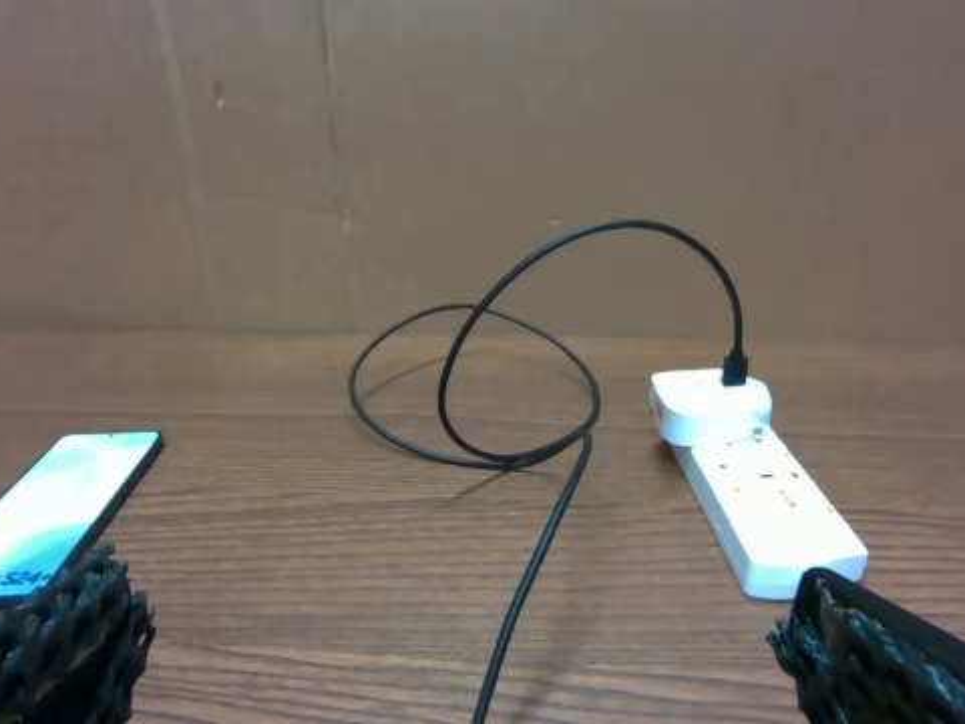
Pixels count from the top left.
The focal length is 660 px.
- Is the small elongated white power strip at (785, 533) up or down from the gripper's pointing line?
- down
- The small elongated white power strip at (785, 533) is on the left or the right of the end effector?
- right
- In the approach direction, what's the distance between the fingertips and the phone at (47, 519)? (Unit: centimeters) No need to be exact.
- 24 centimeters
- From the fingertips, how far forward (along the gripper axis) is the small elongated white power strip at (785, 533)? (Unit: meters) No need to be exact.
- 0.20 meters
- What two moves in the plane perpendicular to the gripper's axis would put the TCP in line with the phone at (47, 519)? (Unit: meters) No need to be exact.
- left: 0.26 meters, down: 0.17 meters
